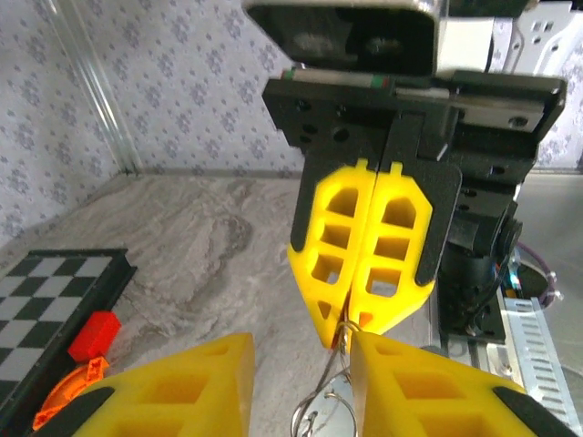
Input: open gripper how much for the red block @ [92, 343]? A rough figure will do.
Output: 4 cm
